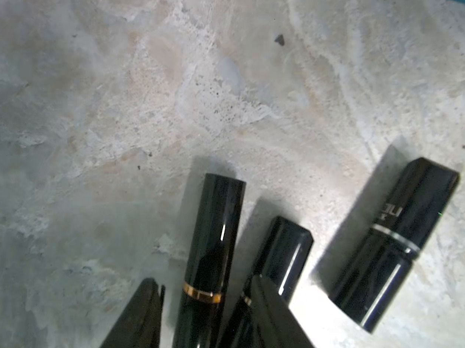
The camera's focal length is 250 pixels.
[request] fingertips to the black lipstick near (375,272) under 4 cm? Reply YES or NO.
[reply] NO
